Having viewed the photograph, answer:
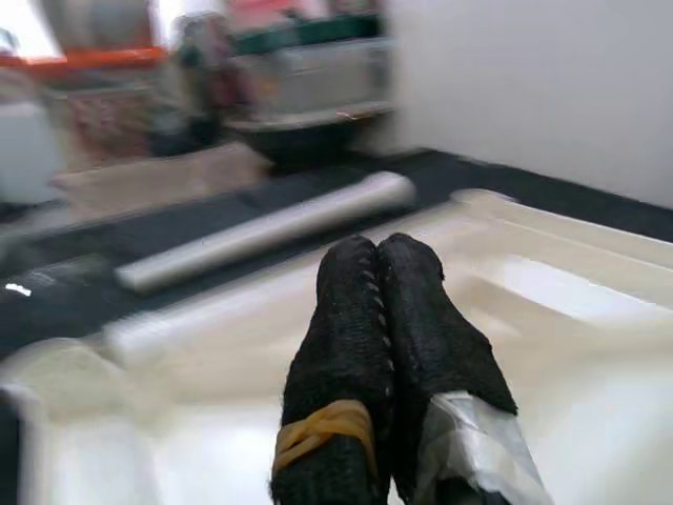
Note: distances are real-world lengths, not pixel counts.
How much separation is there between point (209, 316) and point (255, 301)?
3.9cm

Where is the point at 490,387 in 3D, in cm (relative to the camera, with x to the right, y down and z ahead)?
(2.2, 2.0, 6.1)

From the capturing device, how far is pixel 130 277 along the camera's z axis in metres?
0.502

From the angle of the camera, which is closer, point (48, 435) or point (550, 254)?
point (48, 435)

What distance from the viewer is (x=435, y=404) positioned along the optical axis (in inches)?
2.37

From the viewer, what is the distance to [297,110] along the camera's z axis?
96.6cm

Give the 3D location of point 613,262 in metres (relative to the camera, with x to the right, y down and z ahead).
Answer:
(0.255, 0.013, 0.392)

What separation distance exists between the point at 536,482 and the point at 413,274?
0.038 metres

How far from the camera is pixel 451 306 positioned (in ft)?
0.245

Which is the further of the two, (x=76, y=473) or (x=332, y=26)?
(x=332, y=26)

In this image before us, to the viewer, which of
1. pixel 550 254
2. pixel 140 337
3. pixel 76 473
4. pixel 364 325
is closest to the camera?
pixel 364 325

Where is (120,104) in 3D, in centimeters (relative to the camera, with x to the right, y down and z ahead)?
(-57.9, -38.3, 111.8)

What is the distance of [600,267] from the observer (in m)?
0.396

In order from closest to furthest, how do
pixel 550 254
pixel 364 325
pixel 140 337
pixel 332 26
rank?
pixel 364 325 < pixel 140 337 < pixel 550 254 < pixel 332 26

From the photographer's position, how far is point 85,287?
517 millimetres

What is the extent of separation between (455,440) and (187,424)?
24.6cm

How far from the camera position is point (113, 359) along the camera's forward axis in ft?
1.057

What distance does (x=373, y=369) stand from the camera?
0.062 meters

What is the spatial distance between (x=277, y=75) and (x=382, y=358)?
3.353ft

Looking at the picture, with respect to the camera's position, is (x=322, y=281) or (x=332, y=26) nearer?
(x=322, y=281)

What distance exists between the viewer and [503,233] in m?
0.476

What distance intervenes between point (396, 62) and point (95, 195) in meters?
0.845
